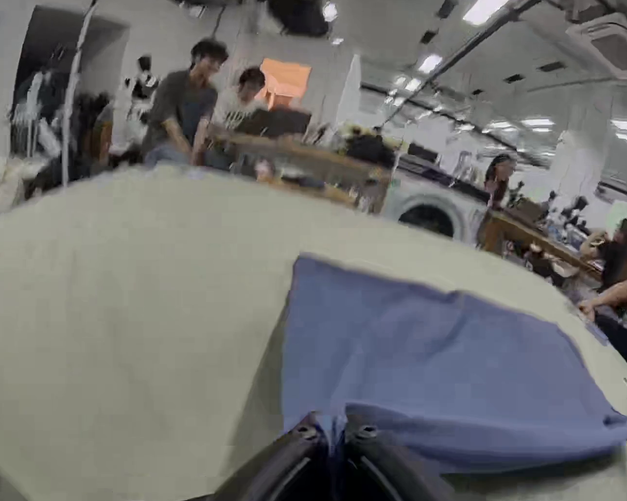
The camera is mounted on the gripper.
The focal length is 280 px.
How much is the distance from point (245, 357) to point (335, 257) (cm)? Reply in plain English.
About 34.2 centimeters apart.
Estimate how far point (325, 217) lies from point (419, 216) in the physical scene. Report lengths in cm. Reply in plain English.
About 83.0 centimeters.
Of the two, point (325, 217) and point (335, 257), which one is farther back? Reply in plain English.
The farther one is point (325, 217).
How much distance separates the camera from point (419, 216) (cm)? Reply in plain English.
I'd estimate 148.2 centimeters.
is point (137, 174) nearer to camera compared to point (448, 60)
Yes
Is point (274, 117) more remote from the camera than point (245, 357)?
Yes
